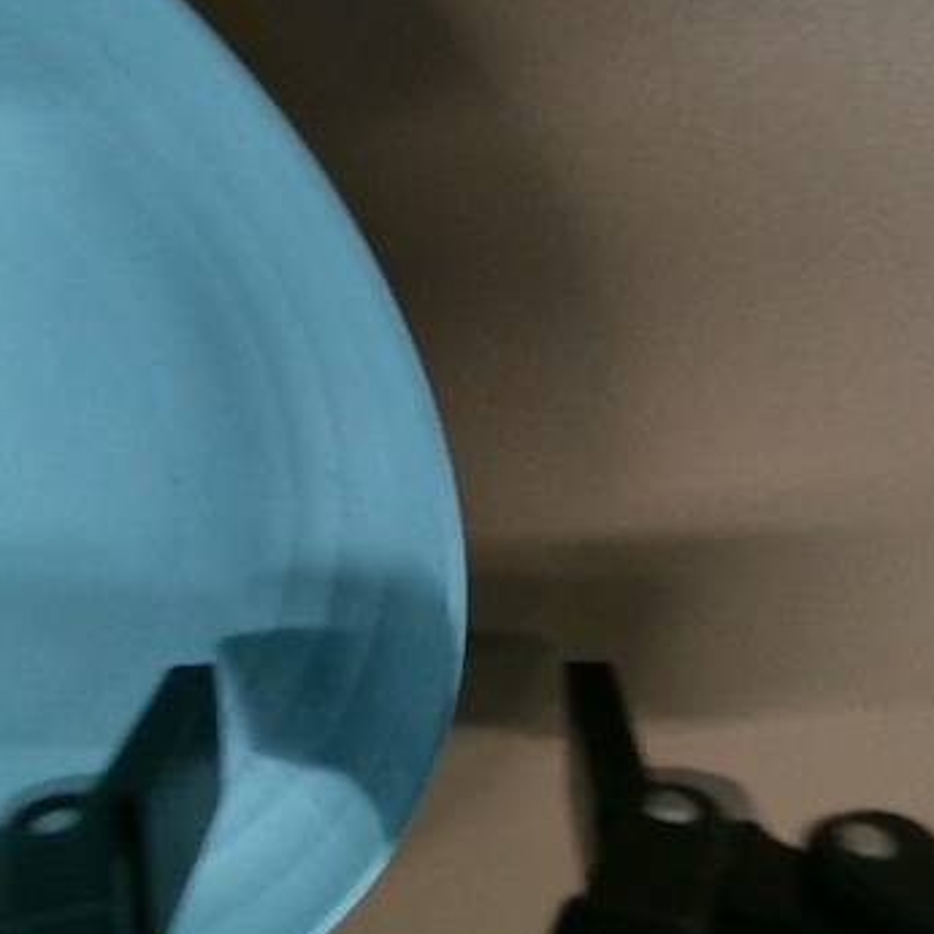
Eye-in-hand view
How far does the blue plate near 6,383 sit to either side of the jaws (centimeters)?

Left 4.8 cm.

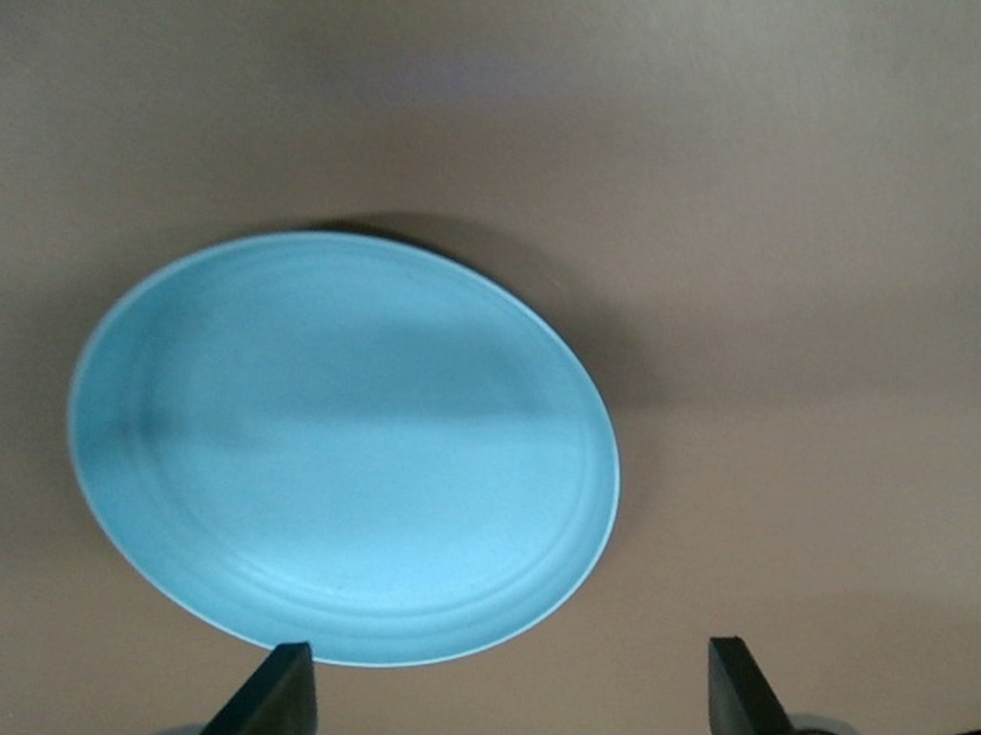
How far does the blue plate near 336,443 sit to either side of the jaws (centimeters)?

Left 7.6 cm.

